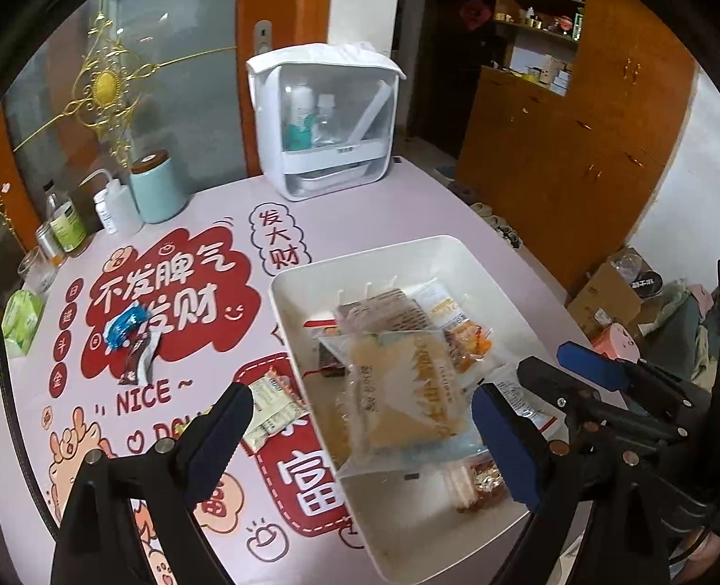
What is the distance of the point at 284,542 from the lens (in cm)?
19.2

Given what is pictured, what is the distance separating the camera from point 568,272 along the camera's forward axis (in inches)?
57.47

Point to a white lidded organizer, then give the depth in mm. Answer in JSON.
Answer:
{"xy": [331, 125], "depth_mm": 469}

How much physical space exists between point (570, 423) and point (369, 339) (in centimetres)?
18.5

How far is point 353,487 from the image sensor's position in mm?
235

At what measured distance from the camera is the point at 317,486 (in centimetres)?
23.6

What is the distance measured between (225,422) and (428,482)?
0.810ft

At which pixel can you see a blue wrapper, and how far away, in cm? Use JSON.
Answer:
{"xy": [125, 327], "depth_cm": 30.8}

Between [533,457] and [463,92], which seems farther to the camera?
[463,92]

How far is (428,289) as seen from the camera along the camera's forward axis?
1.265 ft

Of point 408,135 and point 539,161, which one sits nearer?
point 539,161

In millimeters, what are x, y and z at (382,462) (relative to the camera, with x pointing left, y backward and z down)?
(-17, -193, 130)

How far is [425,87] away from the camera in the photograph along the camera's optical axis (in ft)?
8.057

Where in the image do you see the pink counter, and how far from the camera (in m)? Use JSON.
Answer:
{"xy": [371, 210], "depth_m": 0.541}

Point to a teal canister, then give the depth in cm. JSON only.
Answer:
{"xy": [157, 186], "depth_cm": 43.7}

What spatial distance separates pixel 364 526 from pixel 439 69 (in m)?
3.291

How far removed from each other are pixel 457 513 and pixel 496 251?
438 millimetres

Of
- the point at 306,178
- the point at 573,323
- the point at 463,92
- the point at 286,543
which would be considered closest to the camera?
the point at 286,543

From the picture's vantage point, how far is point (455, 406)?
0.231 m

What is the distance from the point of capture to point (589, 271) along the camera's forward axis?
1.319m

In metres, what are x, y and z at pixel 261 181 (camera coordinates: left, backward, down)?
(0.222, -0.597, -0.254)
